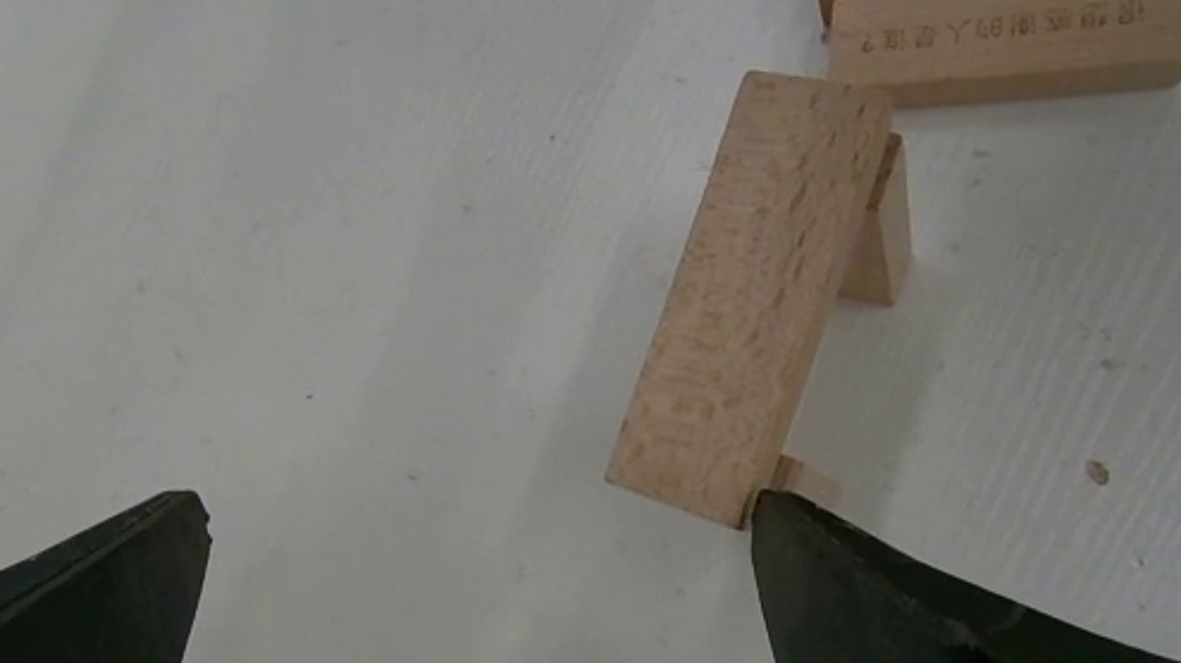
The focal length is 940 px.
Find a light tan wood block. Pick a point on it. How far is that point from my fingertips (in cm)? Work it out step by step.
Where the fingertips would meet: at (471, 513), depth ≈ 14.9 cm
Light tan wood block: at (800, 153), depth ≈ 15.3 cm
Forward = object depth − fingertip depth = 15.3 − 14.9 = 0.4 cm
Right of the fingertips ≈ 5.4 cm
Down from the fingertips ≈ -5.9 cm
Total distance = √(forward² + right² + down²) = √(0.4² + 5.4² + (-5.9)²) = 8.0 cm
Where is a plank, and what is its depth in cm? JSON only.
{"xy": [1108, 27], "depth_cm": 20.3}
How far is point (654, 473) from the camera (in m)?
0.16
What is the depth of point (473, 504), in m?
0.27
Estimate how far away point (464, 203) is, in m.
0.28
